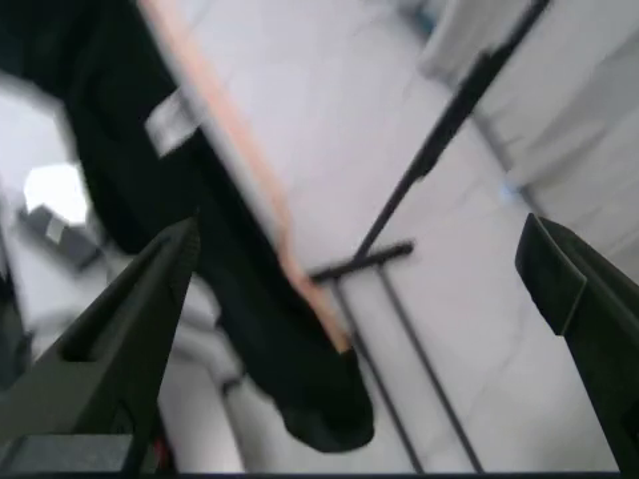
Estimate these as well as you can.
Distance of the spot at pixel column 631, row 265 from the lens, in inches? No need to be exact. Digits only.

47

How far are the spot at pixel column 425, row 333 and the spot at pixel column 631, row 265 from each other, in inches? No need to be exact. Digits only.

25

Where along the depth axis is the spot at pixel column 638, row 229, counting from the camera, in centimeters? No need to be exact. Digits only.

118

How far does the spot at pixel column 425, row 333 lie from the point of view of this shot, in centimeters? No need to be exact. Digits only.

121

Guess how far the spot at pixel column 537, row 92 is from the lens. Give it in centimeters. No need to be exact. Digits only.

139

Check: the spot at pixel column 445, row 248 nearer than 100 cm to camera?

No

